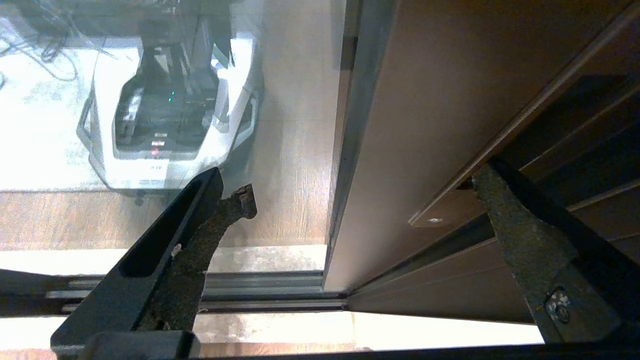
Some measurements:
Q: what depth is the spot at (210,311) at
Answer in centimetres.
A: 104.0 cm
